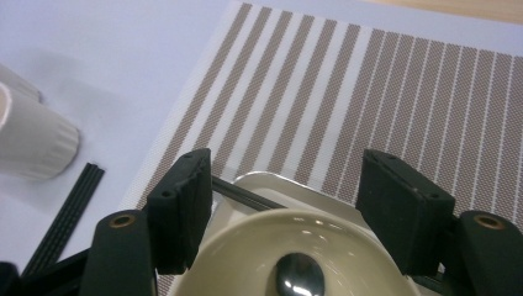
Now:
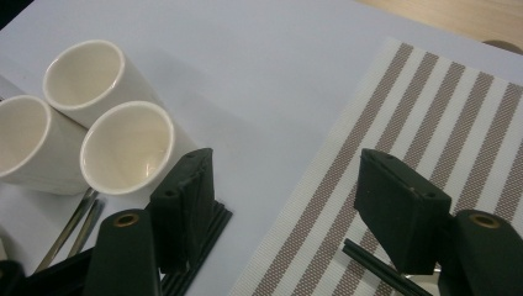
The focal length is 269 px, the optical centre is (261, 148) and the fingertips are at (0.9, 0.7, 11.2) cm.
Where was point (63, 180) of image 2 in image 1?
out of view
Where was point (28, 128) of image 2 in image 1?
out of view
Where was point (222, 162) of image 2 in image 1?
[95, 131]
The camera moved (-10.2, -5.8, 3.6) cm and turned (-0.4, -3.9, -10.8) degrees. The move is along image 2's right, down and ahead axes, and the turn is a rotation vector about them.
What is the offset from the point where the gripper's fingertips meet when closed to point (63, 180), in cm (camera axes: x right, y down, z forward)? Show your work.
In image 1: out of view, so can't triangulate
Depth ≈ 20.5 cm
Right of the camera = (x − centre x) × depth / focal length = (63 − 261) × 20.5 / 269 = -15.1 cm
Down from the camera = (y − centre y) × depth / focal length = (180 − 148) × 20.5 / 269 = 2.4 cm
Offset = (right, down, depth) − fingertips = (-15.1, 2.4, 20.5) − (0.9, 0.7, 11.2) = (-16.0, 1.7, 9.3) cm
Between the fingers? no
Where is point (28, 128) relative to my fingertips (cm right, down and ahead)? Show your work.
In image 1: out of view, so can't triangulate
Depth ≈ 21.4 cm
Right of the camera ≈ -18.7 cm
Down from the camera ≈ -1.6 cm
Offset = (right, down, depth) − fingertips = (-18.7, -1.6, 21.4) − (0.9, 0.7, 11.2) = (-19.6, -2.3, 10.2) cm
Between the fingers? no
